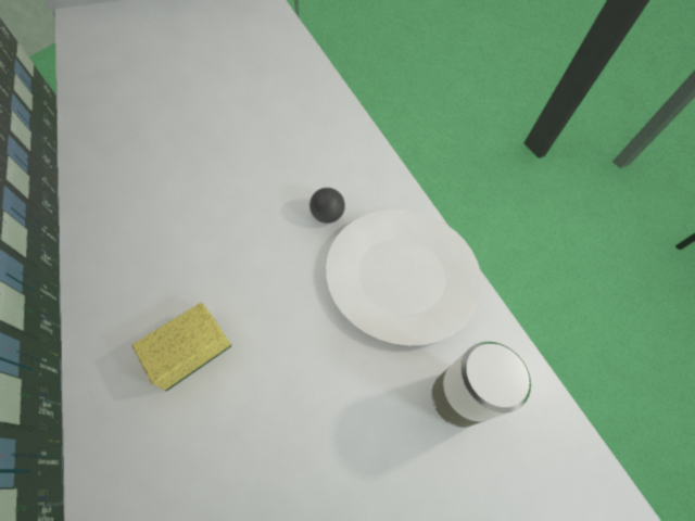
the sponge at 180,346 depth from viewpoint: 16 inches
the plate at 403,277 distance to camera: 20 inches
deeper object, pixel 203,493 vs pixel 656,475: pixel 656,475
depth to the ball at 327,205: 20 inches
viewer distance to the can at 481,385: 13 inches
